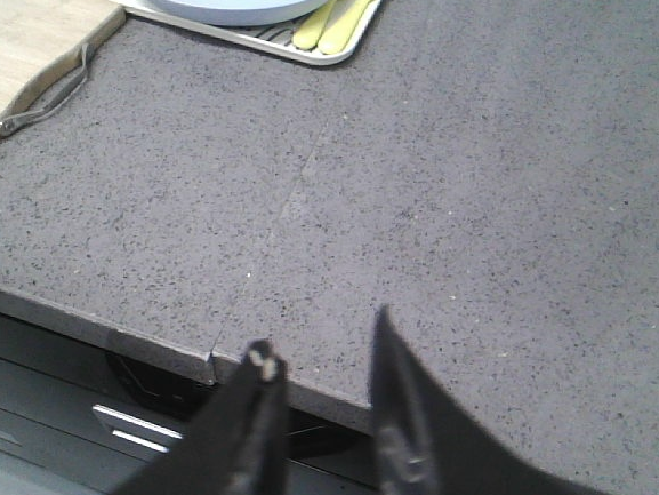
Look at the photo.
What is the distance between the camera and the spot at pixel (400, 73)? A rough figure will do. About 50 cm
Depth reading at the spot at pixel (422, 204)? A rough figure will do. About 41 cm
Which sits in front relative to the camera, the spot at pixel (147, 258) or the spot at pixel (291, 34)? The spot at pixel (147, 258)
Find the distance between the spot at pixel (547, 220) and the camera. A rough figure will do. About 41 cm
Depth-wise, the spot at pixel (306, 264) or the spot at pixel (21, 86): which comes first? The spot at pixel (306, 264)
